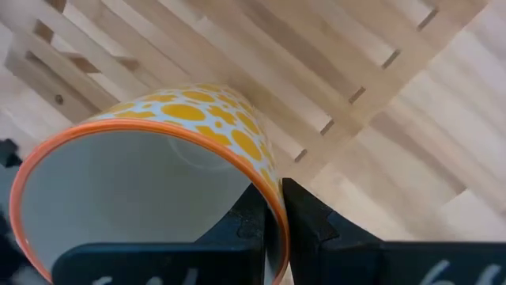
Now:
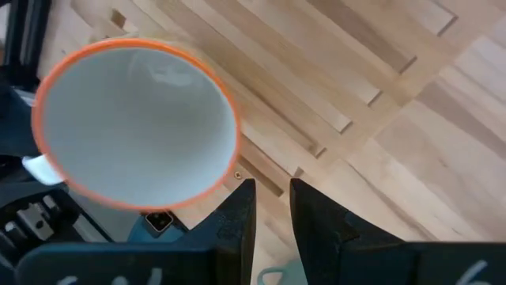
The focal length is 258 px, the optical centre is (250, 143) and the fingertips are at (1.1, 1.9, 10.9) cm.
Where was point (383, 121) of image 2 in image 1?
[338, 151]
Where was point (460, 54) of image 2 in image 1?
[404, 86]
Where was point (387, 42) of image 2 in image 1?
[337, 72]
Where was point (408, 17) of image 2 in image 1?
[355, 49]
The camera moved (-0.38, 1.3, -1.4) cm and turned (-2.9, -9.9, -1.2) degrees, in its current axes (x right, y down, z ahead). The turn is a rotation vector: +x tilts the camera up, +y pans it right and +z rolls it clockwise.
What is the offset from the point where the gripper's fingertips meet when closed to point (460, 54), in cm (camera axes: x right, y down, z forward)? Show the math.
Match in image 1: (404, 86)
Lens distortion: small, but the point shifts too little to triangulate reliably
Depth: about 15.0 cm
Right of the camera: about 12.4 cm
Down from the camera: about -5.2 cm
From the fingertips = (right, down, depth) - fingertips = (12.4, -5.2, 15.0) - (1.1, 1.9, 10.9) = (11.3, -7.1, 4.1) cm
Would closing now pinch that exact spot? no
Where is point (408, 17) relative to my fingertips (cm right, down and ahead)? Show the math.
Match in image 1: (355, 49)
Lens distortion: small, but the point shifts too little to triangulate reliably
Depth: about 15.5 cm
Right of the camera = (x - centre x) * depth / focal length = (408 - 250) * 15.5 / 258 = 9.5 cm
Down from the camera = (y - centre y) * depth / focal length = (17 - 143) * 15.5 / 258 = -7.6 cm
From the fingertips = (right, down, depth) - fingertips = (9.5, -7.6, 15.5) - (1.1, 1.9, 10.9) = (8.4, -9.5, 4.6) cm
Would closing now pinch that exact spot? no
